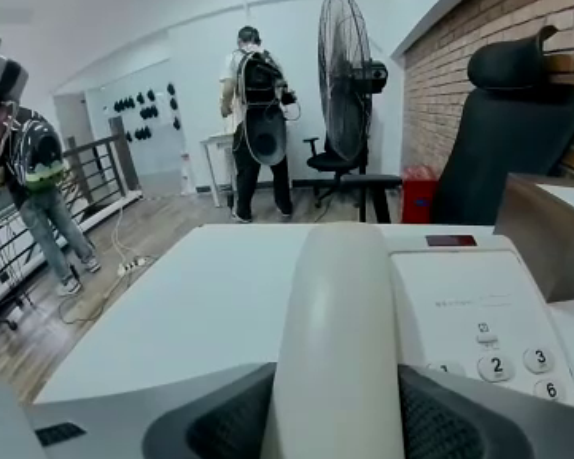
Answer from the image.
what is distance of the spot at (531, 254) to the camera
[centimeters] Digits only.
17.5
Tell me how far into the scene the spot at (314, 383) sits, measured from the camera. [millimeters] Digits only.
72
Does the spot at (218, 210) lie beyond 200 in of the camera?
No.
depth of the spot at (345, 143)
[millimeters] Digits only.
1200
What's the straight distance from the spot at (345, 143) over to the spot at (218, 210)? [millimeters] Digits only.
1885
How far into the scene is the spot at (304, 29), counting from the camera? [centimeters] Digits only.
222.2
